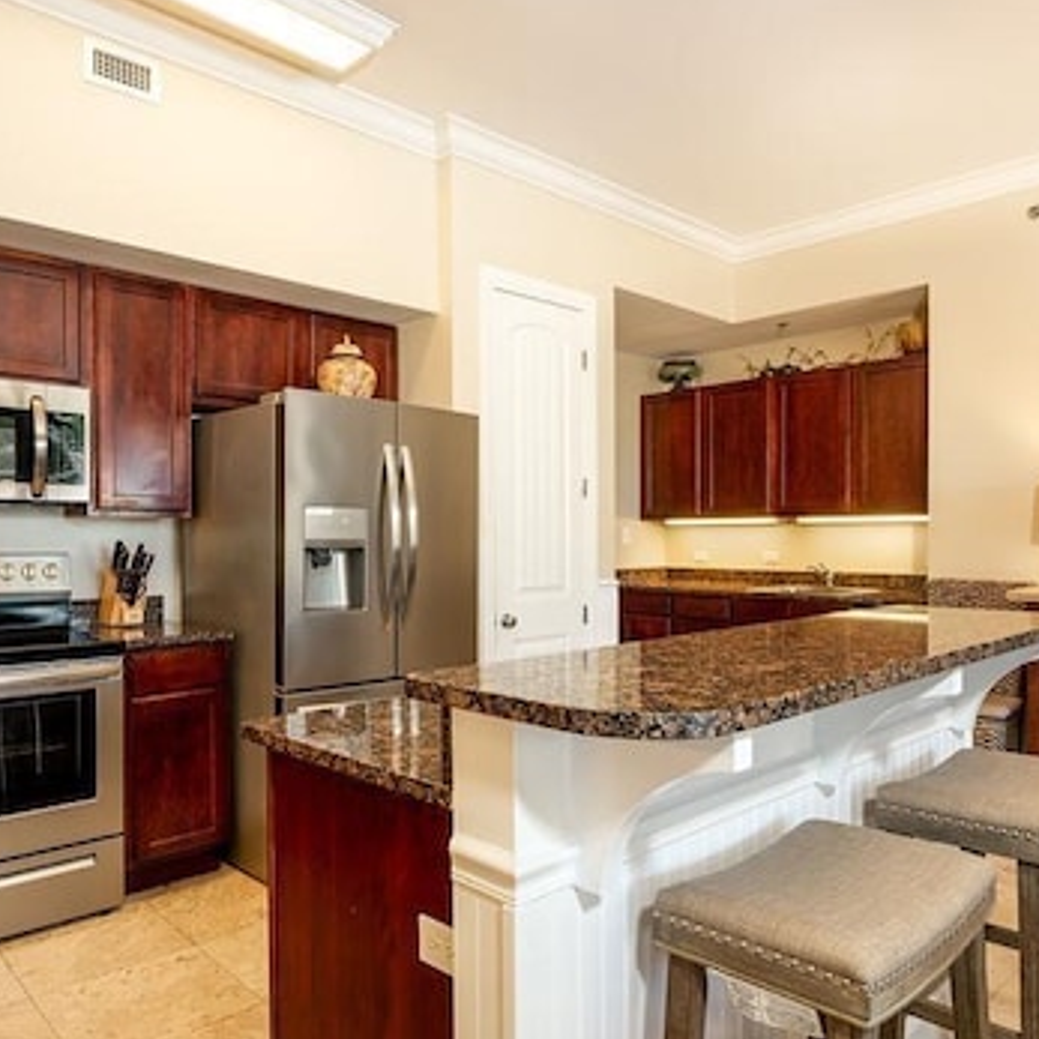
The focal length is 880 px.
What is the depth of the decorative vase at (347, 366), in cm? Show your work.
Edge pixels: (346, 335), (346, 397)
True span ≈ 25.2 cm
Span in pixels = 397 - 335 = 62 px
Depth = focal length * true span / span in pixels = 880 * 25.2 / 62 = 357.7 cm
